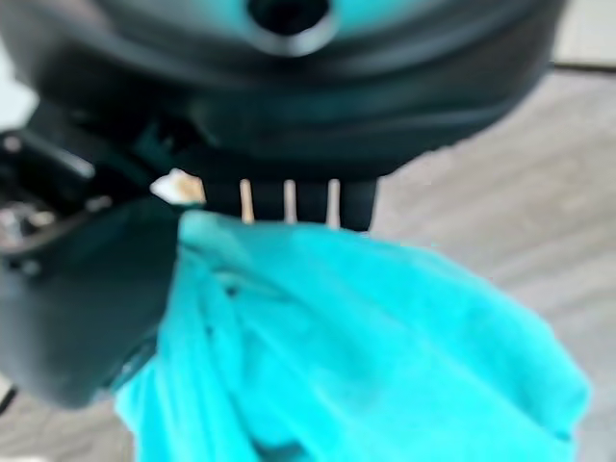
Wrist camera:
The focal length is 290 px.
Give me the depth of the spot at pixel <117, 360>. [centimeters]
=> about 7.8 centimeters
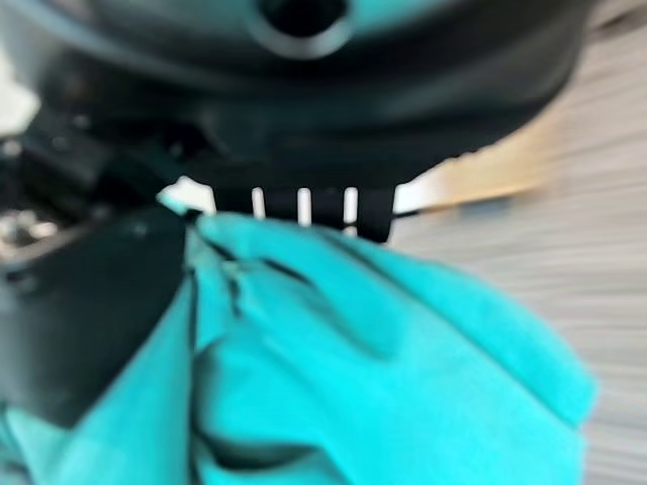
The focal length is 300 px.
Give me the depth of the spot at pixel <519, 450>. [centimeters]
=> about 9.0 centimeters
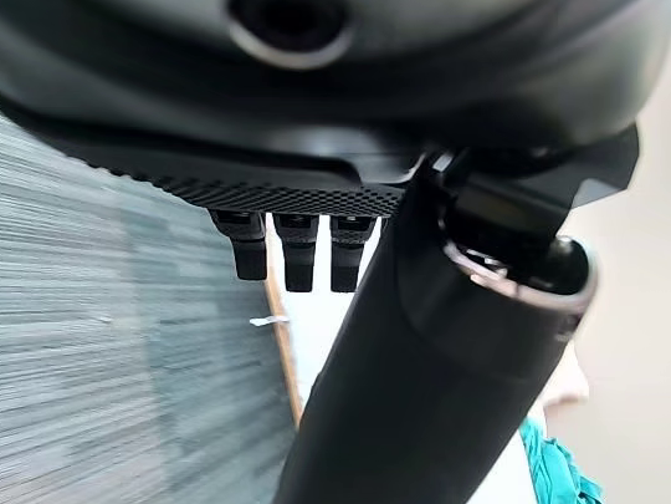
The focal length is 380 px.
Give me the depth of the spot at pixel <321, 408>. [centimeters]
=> about 8.2 centimeters
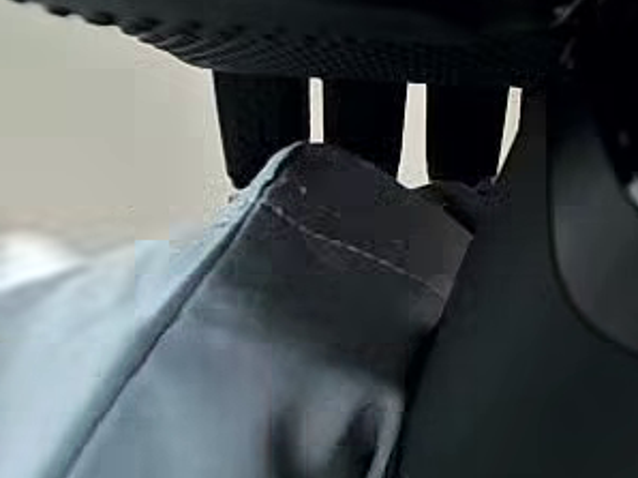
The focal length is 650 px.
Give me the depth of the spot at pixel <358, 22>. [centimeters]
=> about 7.5 centimeters
